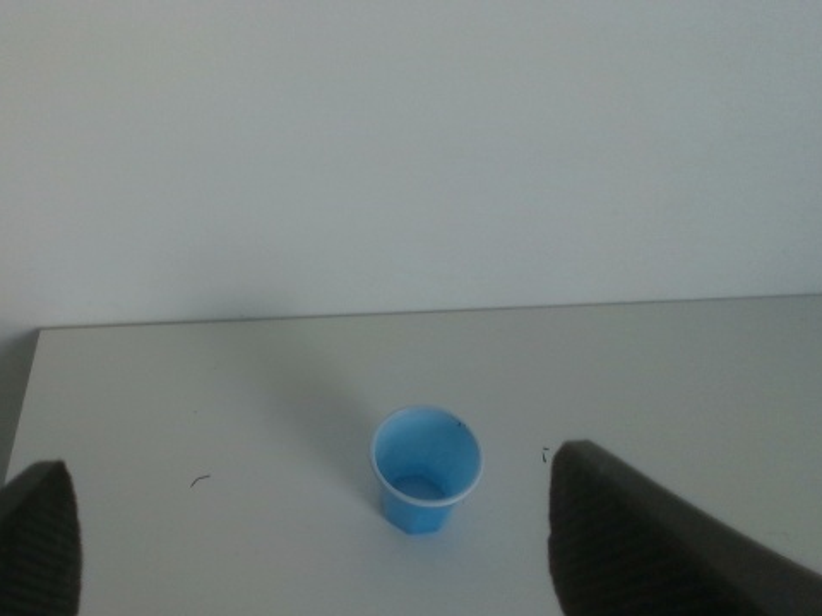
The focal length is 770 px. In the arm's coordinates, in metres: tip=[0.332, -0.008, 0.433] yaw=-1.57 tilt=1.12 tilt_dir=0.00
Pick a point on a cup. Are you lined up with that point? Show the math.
Cup: at (425, 469)
Where the gripper would land if lowered straight down: below the picture
Error right in the picture ≈ 0.078 m
Error up in the picture ≈ 0.225 m
Picture right, in the arm's axes = (cos(yaw), sin(yaw)) = (cos(-1.57), sin(-1.57)) = (0.001, -1.000)
Picture up, in the arm's axes = (-sin(yaw), cos(yaw)) = (1.000, 0.001)
Move = error right * picture right + error up * picture up = 0.078 * (0.001, -1.000) + 0.225 * (1.000, 0.001) = (0.225, -0.078) m
Goal = tip + move = (0.332, -0.008) + (0.225, -0.078) = (0.557, -0.086) m
Distance to move = sqrt(0.225^2 + (-0.078)^2) = 0.238 m
Lined up (within 0.02 m)? 0.238 >= 0.02, so no
